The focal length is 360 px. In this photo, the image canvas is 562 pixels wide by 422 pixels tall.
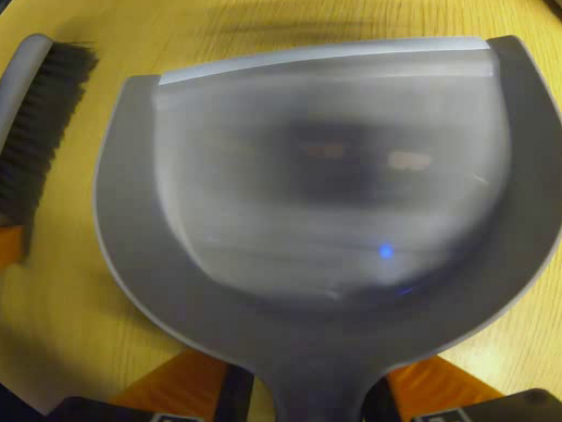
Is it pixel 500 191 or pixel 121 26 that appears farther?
pixel 121 26

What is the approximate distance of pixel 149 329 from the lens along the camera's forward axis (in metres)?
0.159

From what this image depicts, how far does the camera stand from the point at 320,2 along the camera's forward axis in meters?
0.166

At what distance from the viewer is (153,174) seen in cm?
16.1

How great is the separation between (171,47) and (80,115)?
3.09 inches

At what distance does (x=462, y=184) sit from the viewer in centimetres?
13.5

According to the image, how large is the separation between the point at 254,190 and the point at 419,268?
8.0cm

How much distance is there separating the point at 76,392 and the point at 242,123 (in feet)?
0.700

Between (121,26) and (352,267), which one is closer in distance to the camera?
(352,267)

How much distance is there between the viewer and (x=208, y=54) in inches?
6.95

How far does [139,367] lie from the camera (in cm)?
15.7

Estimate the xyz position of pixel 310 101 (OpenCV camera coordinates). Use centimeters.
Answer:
(1.3, -5.6, 15.1)

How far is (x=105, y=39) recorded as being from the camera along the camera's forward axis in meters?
0.202

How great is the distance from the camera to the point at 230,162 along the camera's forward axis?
158 mm

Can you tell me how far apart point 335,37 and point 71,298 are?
0.734ft

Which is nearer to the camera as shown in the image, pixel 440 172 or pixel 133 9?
pixel 440 172

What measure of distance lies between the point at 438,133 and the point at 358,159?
3.9cm

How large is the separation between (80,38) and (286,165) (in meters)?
0.217

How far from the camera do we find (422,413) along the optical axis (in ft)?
0.245

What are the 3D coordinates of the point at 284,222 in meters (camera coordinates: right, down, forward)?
(0.001, 0.006, 0.149)

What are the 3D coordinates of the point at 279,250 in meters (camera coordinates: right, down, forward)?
(-0.001, 0.019, 0.147)
